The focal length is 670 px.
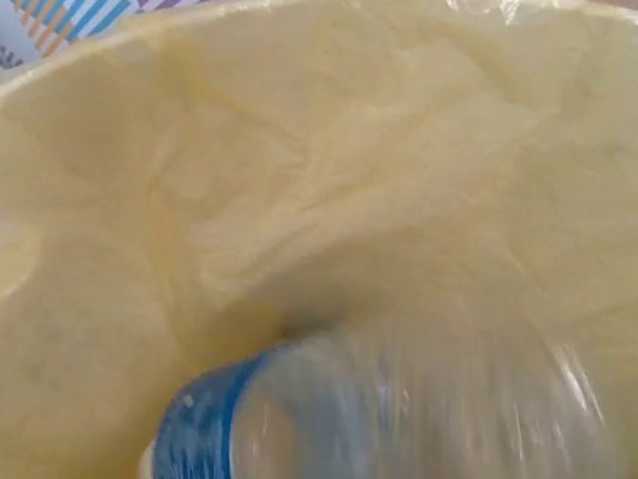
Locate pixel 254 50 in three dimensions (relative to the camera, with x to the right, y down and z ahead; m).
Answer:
(-0.014, -0.039, 0.143)

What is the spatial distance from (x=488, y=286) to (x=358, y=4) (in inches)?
4.04

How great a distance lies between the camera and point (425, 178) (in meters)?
0.180

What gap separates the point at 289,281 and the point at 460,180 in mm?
72

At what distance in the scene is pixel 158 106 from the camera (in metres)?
0.149

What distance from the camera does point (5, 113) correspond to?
0.432ft

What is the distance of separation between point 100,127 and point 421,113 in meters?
0.073

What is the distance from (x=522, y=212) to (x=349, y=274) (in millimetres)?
62

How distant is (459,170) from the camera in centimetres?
17.5

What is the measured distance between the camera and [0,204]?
0.145 metres

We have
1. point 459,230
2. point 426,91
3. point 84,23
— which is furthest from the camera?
point 84,23

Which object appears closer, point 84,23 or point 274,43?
point 274,43

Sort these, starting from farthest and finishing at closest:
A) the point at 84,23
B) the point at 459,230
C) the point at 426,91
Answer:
1. the point at 84,23
2. the point at 459,230
3. the point at 426,91

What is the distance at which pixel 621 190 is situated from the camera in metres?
0.159

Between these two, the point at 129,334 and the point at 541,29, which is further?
the point at 129,334

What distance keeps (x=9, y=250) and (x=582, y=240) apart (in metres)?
0.142

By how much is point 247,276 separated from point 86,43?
0.338 feet

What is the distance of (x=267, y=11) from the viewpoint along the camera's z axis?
0.445 ft

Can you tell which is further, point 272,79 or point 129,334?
point 129,334

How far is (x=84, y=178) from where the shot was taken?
0.156 meters

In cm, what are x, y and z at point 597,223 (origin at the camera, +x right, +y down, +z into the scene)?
(6.5, -0.3, 17.0)

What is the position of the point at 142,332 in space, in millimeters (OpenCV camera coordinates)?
(-59, 31, 217)

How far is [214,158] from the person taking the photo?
16.9cm
